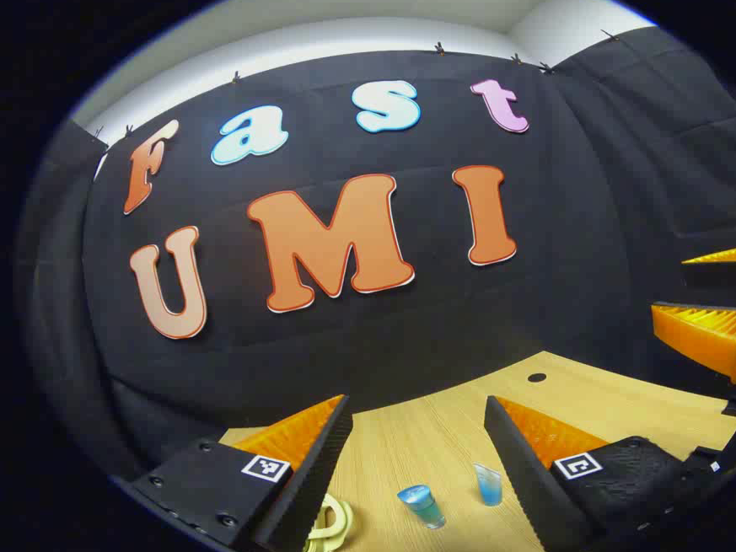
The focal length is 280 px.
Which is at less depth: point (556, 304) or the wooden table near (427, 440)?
The wooden table near (427, 440)
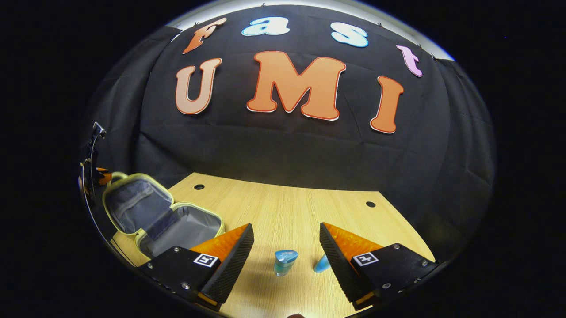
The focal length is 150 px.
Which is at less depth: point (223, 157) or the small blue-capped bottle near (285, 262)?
The small blue-capped bottle near (285, 262)
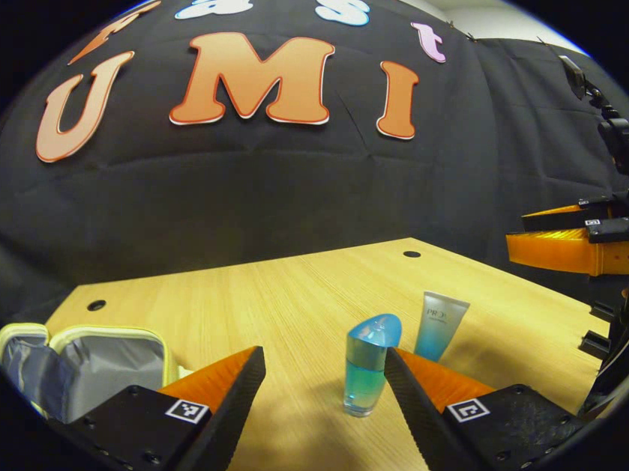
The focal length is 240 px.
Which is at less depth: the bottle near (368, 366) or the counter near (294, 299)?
The bottle
